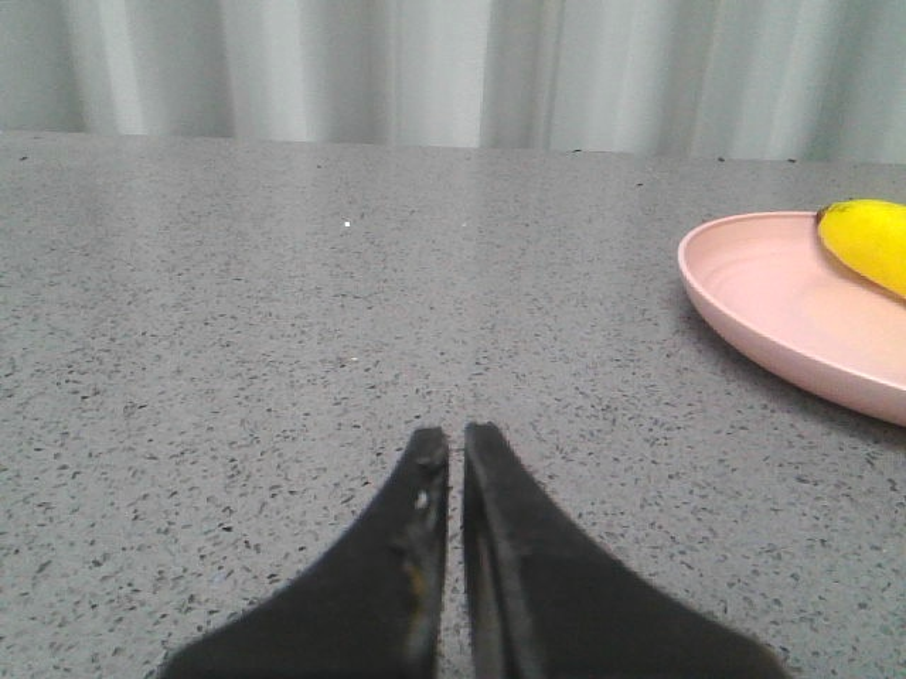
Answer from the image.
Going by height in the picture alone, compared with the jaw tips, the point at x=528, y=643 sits lower.
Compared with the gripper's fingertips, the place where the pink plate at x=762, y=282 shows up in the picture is higher.
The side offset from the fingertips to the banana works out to 21.1 cm to the right.
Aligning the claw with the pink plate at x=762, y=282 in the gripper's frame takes 16.5 cm to the right and 4.2 cm down.
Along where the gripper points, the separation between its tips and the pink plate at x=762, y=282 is 24.9 cm.
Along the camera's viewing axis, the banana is 35.6 cm out.
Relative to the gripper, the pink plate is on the right.
